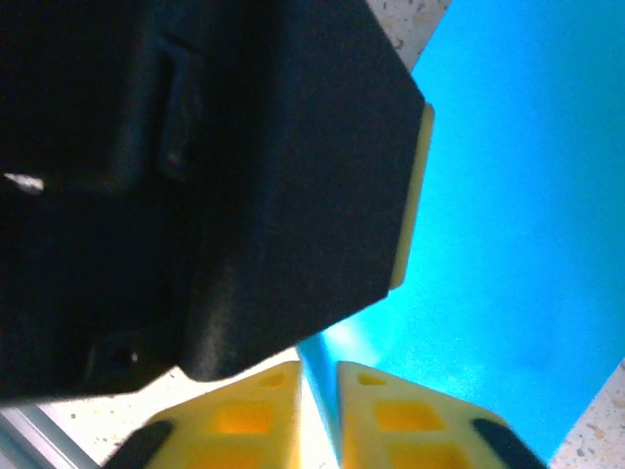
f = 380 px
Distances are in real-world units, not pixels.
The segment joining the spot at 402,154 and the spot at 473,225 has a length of seven centimetres.
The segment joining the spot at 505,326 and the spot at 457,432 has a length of seven centimetres.
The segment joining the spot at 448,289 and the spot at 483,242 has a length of two centimetres.
